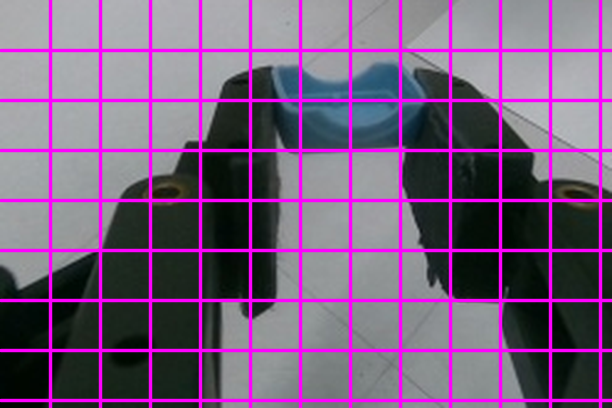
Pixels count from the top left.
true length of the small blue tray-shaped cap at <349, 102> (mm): 28
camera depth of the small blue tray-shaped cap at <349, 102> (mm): 106
